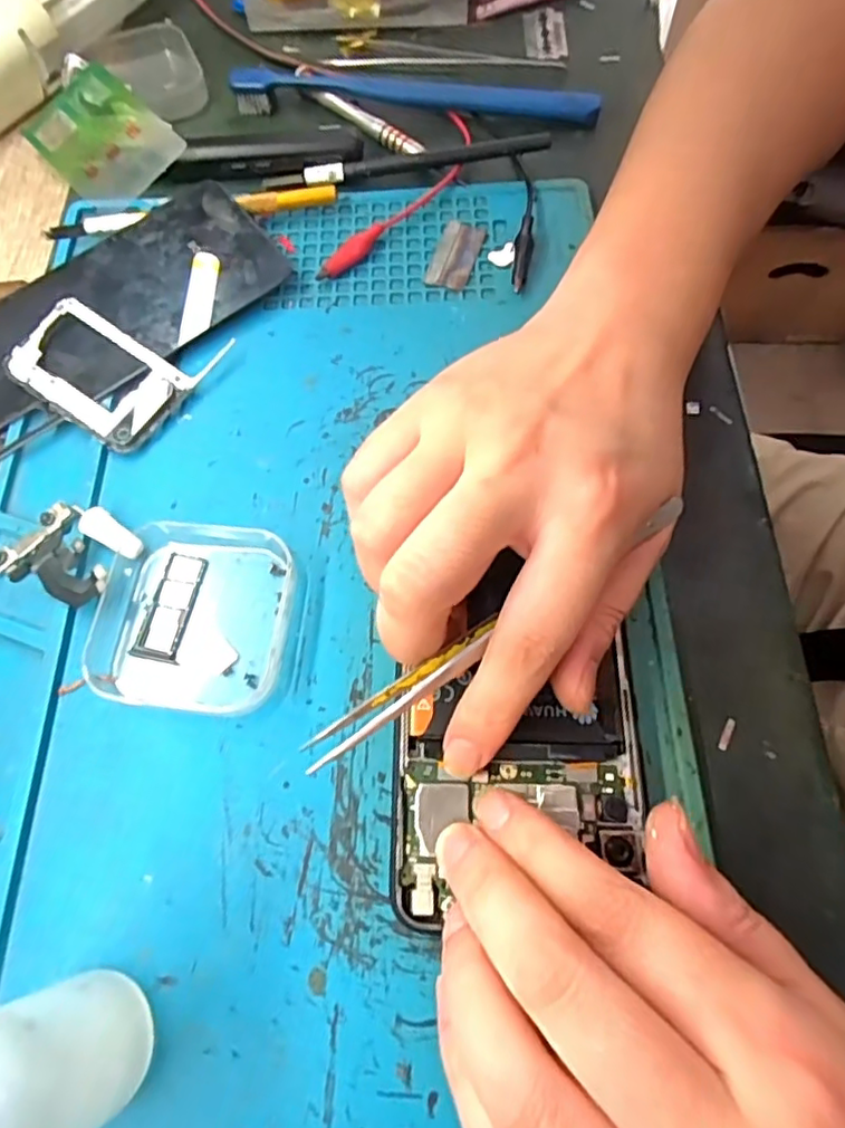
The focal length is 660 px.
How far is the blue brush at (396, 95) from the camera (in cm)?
33.4
